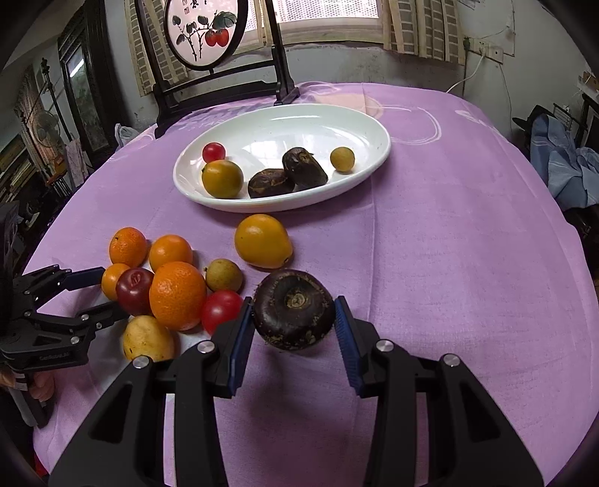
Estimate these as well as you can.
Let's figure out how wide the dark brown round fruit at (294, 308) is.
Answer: That'd be about 1.6 inches.
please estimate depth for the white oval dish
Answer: Somewhere near 12.2 inches.
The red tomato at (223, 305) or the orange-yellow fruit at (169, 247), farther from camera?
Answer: The more distant is the orange-yellow fruit.
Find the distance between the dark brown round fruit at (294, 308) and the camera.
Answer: About 4.2 inches.
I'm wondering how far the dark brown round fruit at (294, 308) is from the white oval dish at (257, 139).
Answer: approx 11.0 inches
